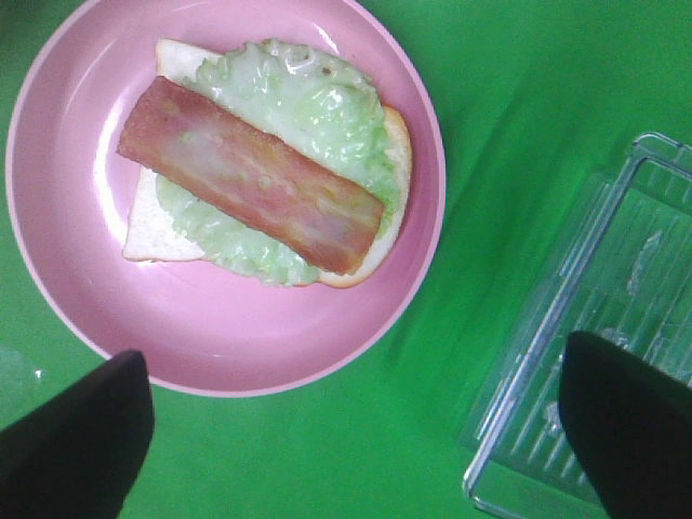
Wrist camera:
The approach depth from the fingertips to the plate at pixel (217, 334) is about 15 centimetres.
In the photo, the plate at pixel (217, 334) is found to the left of the gripper.
